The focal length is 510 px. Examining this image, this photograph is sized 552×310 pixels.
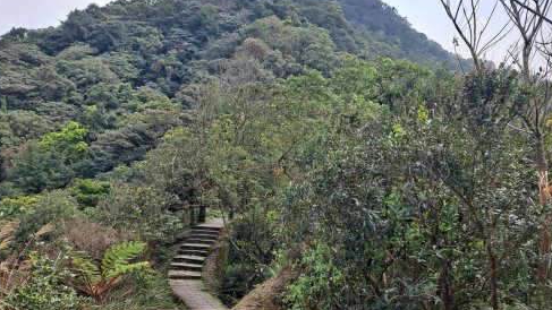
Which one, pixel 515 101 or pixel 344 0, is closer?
pixel 515 101

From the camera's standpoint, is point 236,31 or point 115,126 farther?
point 236,31

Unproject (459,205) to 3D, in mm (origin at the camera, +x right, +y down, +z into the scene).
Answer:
(1381, 380, 3823)

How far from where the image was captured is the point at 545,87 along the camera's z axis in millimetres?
4913

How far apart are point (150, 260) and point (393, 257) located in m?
7.70

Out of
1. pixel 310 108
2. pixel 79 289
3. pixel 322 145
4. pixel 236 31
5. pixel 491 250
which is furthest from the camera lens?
pixel 236 31

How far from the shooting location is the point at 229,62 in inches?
1164

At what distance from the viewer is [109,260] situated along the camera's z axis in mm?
7572

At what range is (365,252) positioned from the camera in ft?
12.9

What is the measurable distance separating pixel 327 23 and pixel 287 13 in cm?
360

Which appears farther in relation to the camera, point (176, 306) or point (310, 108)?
point (310, 108)

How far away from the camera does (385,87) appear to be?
55.0 feet

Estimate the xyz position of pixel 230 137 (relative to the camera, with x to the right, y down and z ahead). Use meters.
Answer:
(-1.09, -0.42, 12.10)

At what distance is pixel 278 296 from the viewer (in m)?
5.59

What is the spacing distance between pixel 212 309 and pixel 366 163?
4835mm

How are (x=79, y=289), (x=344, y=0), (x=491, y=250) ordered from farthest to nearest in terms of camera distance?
1. (x=344, y=0)
2. (x=79, y=289)
3. (x=491, y=250)

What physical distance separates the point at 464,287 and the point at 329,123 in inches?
241

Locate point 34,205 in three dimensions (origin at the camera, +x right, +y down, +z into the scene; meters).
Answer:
(-4.68, 0.98, 9.73)

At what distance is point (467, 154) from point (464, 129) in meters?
0.21

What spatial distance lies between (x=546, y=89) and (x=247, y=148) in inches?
281

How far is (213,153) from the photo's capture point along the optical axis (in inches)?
420

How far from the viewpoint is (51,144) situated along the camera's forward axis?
20.6 metres

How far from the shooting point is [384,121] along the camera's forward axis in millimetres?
4710
